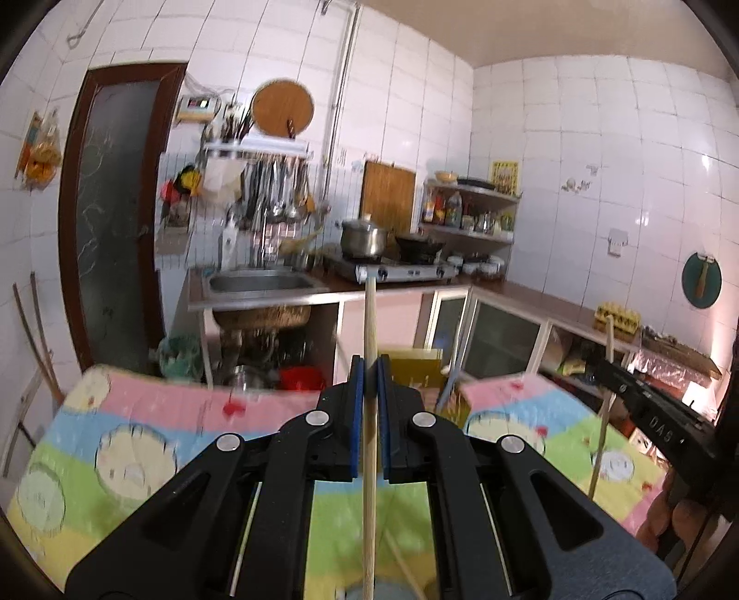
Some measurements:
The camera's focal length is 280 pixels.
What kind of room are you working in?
A white-tiled kitchen
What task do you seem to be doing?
Handling thin wooden sticks near a yellow container
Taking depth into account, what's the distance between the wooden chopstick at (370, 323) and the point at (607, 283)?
around 201.9 cm
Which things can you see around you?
Thin wooden sticks, a yellow container, a colourful striped tablecloth, a sink, a stove with a pot, hanging utensils, cutting boards, shelves and a door.
